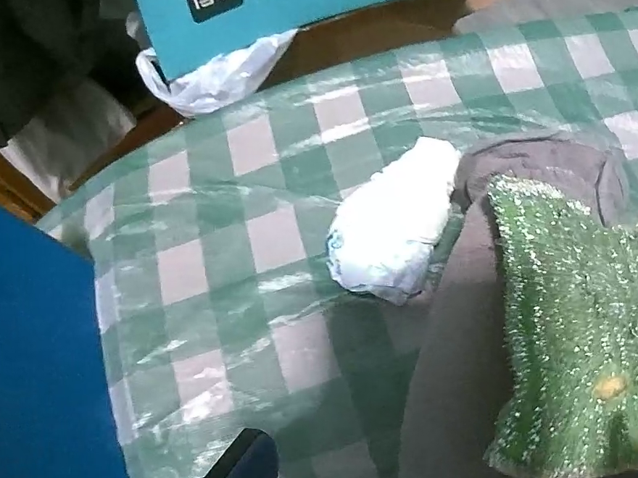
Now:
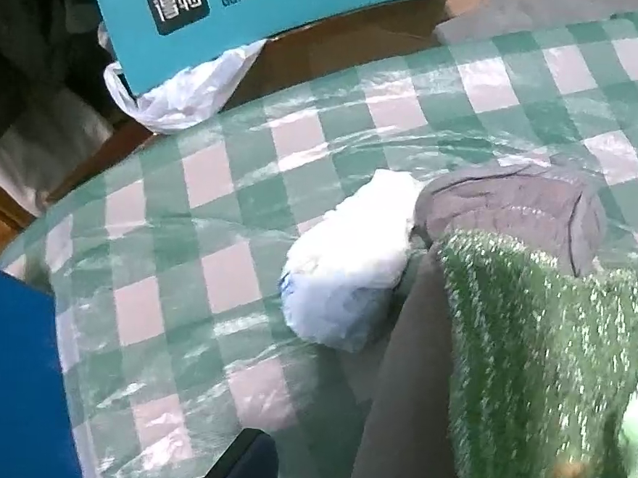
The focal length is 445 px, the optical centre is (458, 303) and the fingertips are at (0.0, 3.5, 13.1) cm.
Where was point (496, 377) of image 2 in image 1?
[545, 295]
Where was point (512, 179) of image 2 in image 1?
[544, 143]
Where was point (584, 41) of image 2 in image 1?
[602, 30]
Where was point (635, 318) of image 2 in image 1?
out of view
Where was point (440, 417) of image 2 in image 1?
[495, 333]
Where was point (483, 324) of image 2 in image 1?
[532, 251]
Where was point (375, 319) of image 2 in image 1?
[419, 272]
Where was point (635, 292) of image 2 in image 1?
out of view
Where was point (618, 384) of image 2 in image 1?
out of view
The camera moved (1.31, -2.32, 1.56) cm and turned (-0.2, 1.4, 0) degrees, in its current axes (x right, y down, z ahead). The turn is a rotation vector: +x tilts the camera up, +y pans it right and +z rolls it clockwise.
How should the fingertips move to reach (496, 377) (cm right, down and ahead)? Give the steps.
In image 1: (545, 295)
Lens distortion: small
With the camera's turn undone = (545, 295) rotated by (0.2, -1.4, 0) degrees = (534, 293)
Disparity in y = 293 - 377 = -84 px
Pixels from centre = 293 - 303 = -10 px
Depth = (focal length * move down - pixels from centre * move ahead) / disparity = (445 * (-2.32) - (-10) * 1.56) / (-84) = (-1032.4 - (-15.6)) / (-84) = -1016.8 / (-84) = 12.1 cm
Right of the camera = (x - centre x) * depth / focal length = (496 - 458) * 12.1 / 445 = 1.0 cm
Down from the camera = (y - centre y) * depth / focal length = (377 - 303) * 12.1 / 445 = 2.0 cm
From the fingertips = (right, down, depth) - fingertips = (1.0, 2.0, 12.1) - (0.0, 3.5, 13.1) = (1.0, -1.5, -1.0) cm
Between the fingers? maybe
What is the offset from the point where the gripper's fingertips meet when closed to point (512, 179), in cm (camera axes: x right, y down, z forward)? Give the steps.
In image 1: (544, 143)
Lens distortion: too large to triangulate
Depth by eye ≈ 18.0 cm
Right of the camera = (x - centre x) * depth / focal length = (512 - 458) * 18.0 / 445 = 2.2 cm
Down from the camera = (y - centre y) * depth / focal length = (179 - 303) * 18.0 / 445 = -5.0 cm
From the fingertips = (right, down, depth) - fingertips = (2.2, -5.0, 18.0) - (0.0, 3.5, 13.1) = (2.2, -8.5, 4.9) cm
Between the fingers? no
